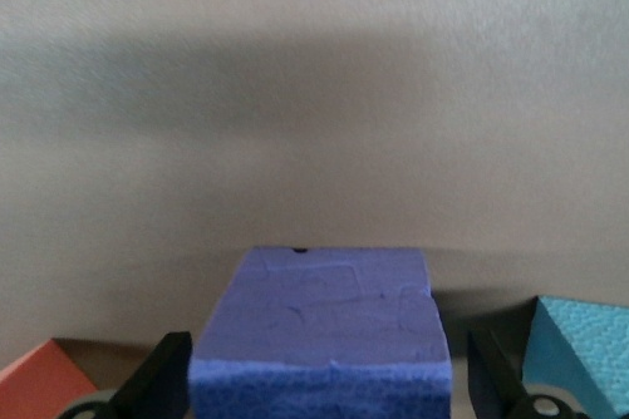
gap between jaw tips and the purple block near <320, 348>? Reply in plain English.
Answer: Distance from the fingertips to the purple block near <320, 348>: 5.4 centimeters.
